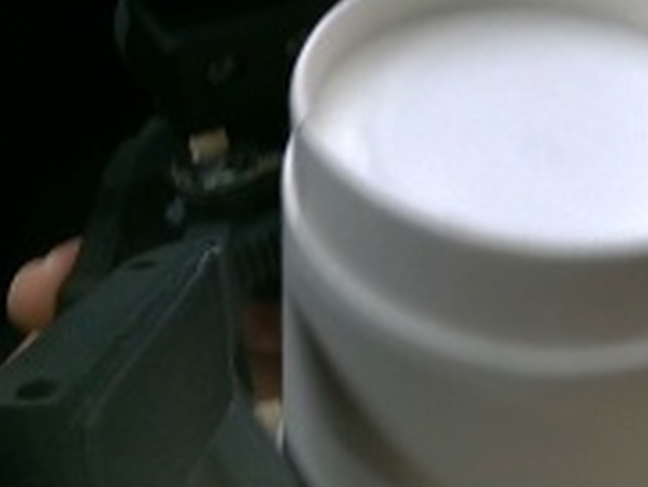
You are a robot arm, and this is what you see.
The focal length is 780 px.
1. What's the depth to pixel 524,66?
0.081 m
2. How far back from the lens is pixel 599,241?
0.059 m
3. Does pixel 585,359 sit beyond the 0.2 m mark from the camera? Reply YES or NO.
NO
4. How long would a straight line from pixel 585,359 to pixel 563,80 be?
0.032 m
5. What's the spatial distance between pixel 599,241 and pixel 37,463?
0.054 m
